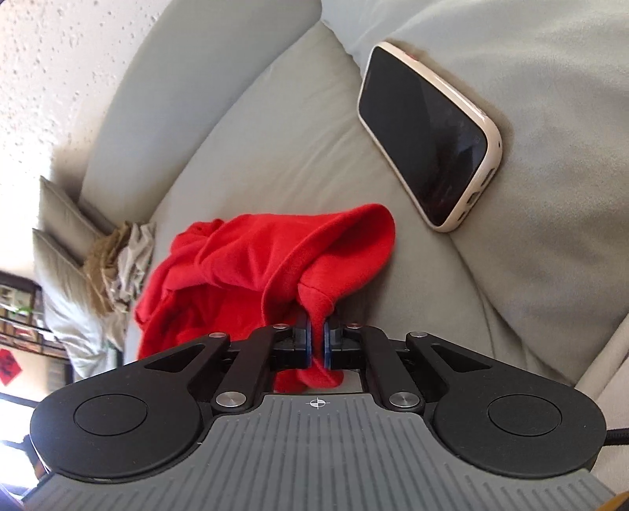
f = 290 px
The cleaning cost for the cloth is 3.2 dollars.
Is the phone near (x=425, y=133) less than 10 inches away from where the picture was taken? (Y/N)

Y

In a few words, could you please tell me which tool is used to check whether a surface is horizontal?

A spirit level

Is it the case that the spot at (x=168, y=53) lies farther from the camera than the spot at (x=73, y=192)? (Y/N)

N

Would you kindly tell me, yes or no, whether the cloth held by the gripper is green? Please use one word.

No

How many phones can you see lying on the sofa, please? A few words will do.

One phone

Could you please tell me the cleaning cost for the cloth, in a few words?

3.2 dollars

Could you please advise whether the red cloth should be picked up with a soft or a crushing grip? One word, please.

Soft

